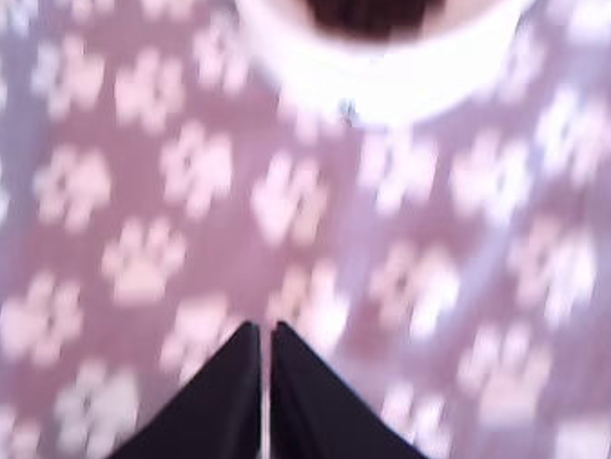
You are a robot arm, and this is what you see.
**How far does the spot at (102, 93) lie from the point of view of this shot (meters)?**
about 0.345 meters

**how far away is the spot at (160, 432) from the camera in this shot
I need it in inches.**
about 3.7 inches

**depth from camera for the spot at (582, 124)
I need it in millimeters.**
about 334 millimeters

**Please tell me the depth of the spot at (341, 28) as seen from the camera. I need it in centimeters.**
about 29.9 centimeters

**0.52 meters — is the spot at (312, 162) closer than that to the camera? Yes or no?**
yes

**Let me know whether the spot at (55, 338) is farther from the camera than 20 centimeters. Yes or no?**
yes

